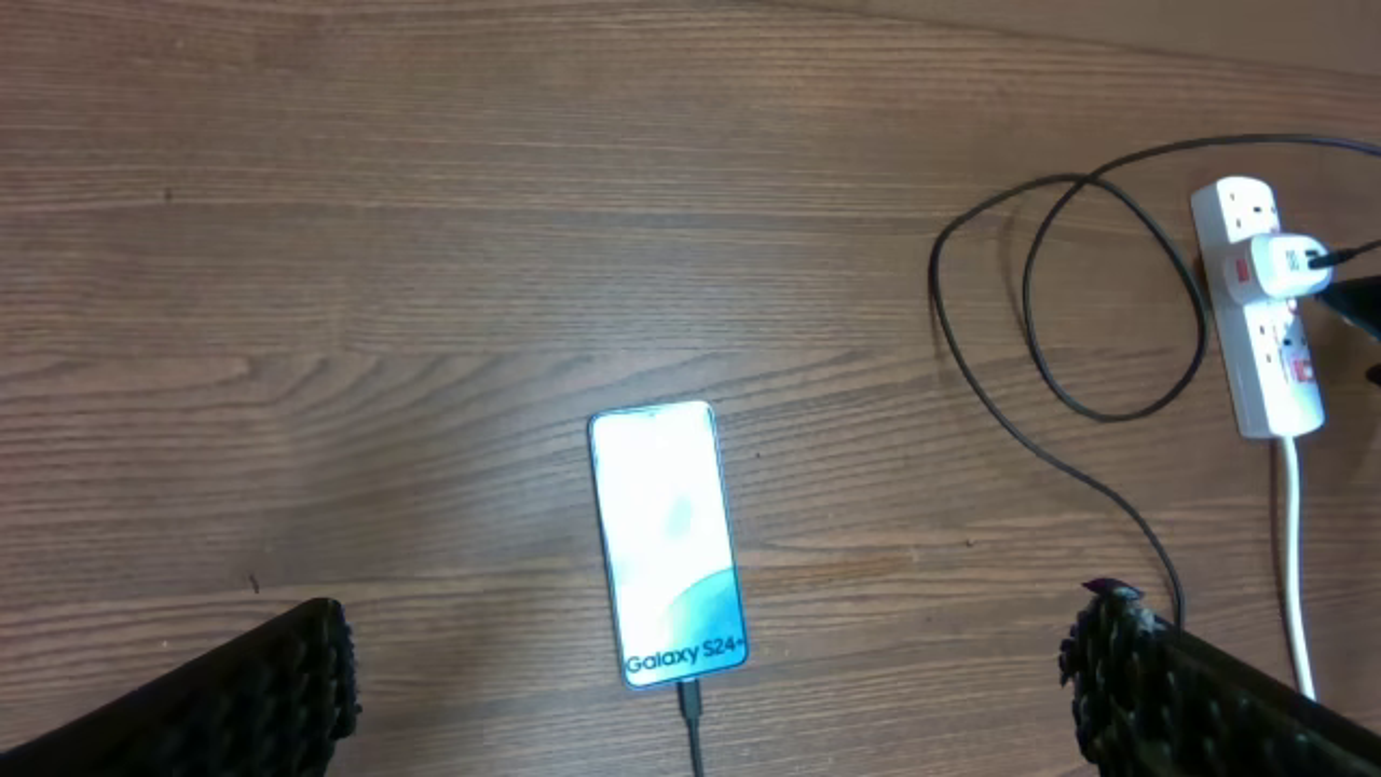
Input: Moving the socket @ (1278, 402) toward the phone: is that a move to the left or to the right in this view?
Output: left
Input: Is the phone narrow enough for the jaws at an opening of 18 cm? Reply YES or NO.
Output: YES.
